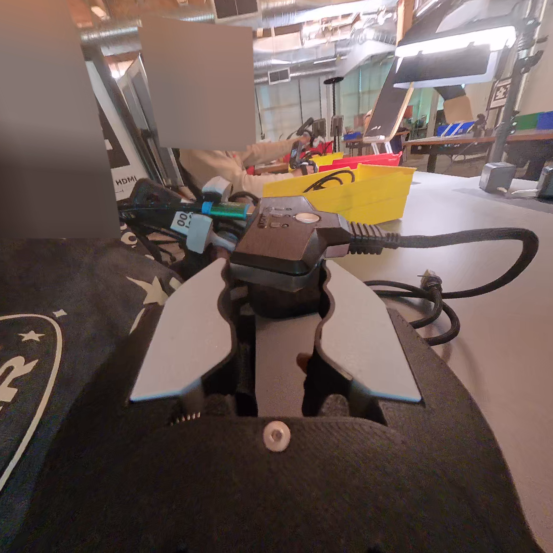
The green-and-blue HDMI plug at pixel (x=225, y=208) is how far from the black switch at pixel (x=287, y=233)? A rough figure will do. My estimate is 0.06 m.
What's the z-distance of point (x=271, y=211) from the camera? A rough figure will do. Depth: 0.15 m.
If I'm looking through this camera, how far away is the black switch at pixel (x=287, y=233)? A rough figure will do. The black switch at pixel (x=287, y=233) sits about 0.13 m away.
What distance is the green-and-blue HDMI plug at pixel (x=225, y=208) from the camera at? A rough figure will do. It's 0.17 m away.
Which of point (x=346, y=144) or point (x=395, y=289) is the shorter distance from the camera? Point (x=395, y=289) is nearer.
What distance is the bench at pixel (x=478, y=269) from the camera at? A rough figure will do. About 0.32 m.
